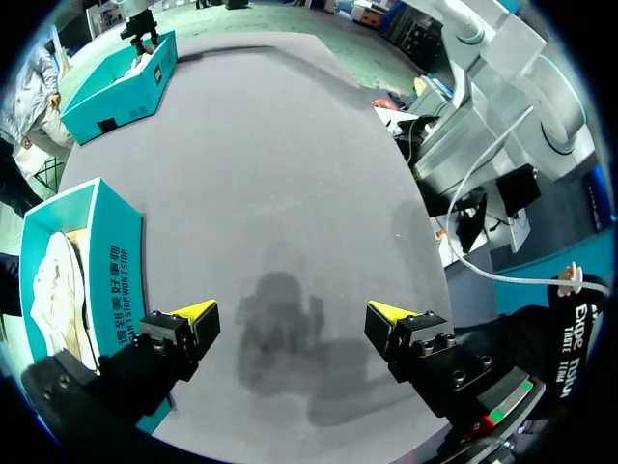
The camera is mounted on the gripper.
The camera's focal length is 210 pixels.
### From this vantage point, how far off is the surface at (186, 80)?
roughly 0.417 metres

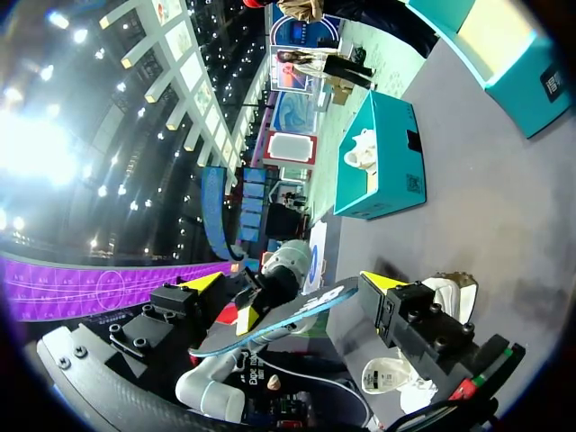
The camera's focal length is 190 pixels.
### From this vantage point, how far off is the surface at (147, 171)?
roughly 4.910 metres

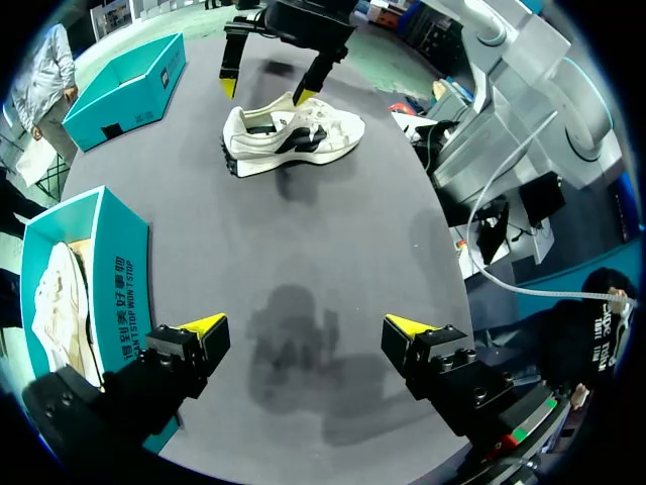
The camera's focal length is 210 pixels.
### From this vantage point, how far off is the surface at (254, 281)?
roughly 0.313 metres

